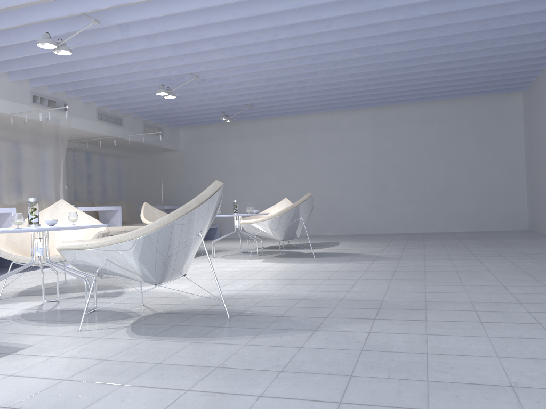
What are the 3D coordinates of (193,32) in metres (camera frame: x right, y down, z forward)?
(-0.86, -1.86, 5.11)

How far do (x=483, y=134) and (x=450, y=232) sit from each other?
193 cm

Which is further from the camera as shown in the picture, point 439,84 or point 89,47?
point 439,84

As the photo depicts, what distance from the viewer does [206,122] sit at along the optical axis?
1007cm

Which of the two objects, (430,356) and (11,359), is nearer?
(430,356)

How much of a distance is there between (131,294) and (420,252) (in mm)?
3422

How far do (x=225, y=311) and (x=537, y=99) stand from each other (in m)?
6.93

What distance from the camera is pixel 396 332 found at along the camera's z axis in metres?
2.15

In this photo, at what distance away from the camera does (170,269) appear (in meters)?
2.53

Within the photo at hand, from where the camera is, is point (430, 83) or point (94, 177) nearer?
point (430, 83)

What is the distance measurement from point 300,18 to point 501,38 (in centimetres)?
273

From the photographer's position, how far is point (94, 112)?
7959mm

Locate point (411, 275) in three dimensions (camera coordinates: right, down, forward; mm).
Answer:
(1122, 573, 3833)

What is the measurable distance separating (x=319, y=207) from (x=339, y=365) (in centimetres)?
811

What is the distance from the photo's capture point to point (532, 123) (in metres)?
7.90

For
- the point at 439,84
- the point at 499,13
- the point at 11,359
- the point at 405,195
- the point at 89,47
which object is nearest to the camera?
the point at 11,359

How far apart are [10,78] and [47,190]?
1.70 metres

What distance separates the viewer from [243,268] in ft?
15.6

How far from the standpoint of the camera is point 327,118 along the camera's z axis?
9729 mm

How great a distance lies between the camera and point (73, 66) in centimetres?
602

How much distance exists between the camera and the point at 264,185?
1015 cm

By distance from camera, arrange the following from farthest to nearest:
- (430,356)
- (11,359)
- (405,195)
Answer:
(405,195) → (11,359) → (430,356)

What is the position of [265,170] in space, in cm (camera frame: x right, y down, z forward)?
(-15, -73, 1014)
